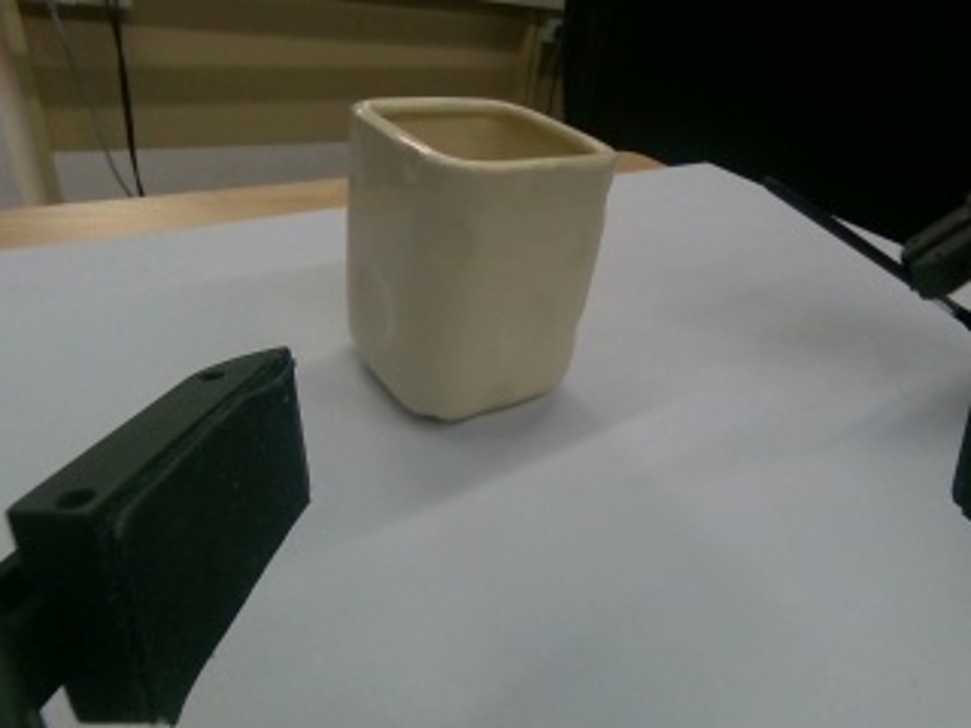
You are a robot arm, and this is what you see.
the cup est. width: 10 centimeters
the cup depth from viewpoint: 21 centimeters
